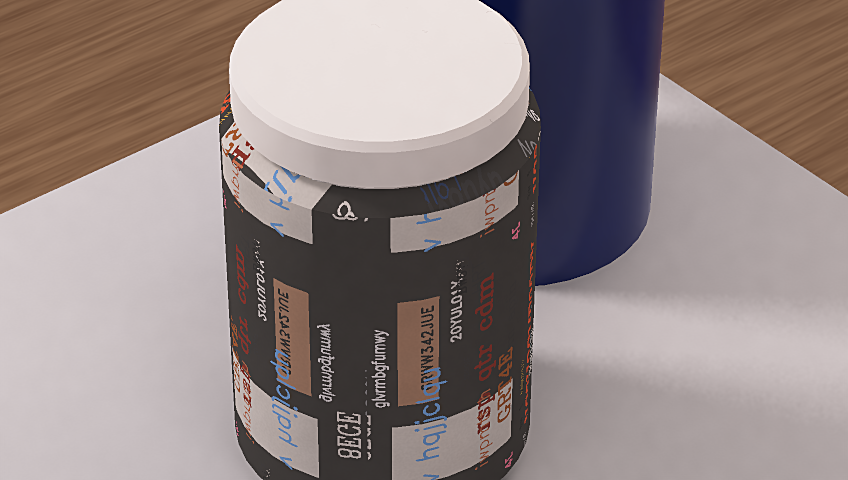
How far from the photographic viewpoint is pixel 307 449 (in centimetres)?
74.9

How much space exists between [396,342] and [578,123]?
0.124 m

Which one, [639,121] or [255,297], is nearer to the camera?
[255,297]

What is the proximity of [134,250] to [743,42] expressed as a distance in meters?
1.305

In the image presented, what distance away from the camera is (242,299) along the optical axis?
737 mm

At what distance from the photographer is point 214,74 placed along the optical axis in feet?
6.814

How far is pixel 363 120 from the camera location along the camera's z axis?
691 millimetres

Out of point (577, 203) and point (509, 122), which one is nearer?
point (509, 122)

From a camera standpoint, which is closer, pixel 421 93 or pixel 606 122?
pixel 421 93

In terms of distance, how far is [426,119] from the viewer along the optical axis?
27.21 inches

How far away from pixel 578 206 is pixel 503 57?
0.129m

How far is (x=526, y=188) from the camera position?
28.22 inches

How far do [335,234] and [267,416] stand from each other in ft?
0.254

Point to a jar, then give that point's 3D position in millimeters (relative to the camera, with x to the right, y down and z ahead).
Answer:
(380, 239), at (-11, 0, 696)

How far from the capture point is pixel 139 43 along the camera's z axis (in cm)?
210.9

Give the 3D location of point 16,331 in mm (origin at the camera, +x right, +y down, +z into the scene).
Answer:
(-123, 28, 830)

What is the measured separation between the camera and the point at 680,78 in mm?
2075

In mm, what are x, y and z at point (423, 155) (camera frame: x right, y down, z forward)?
(0, -21, 686)
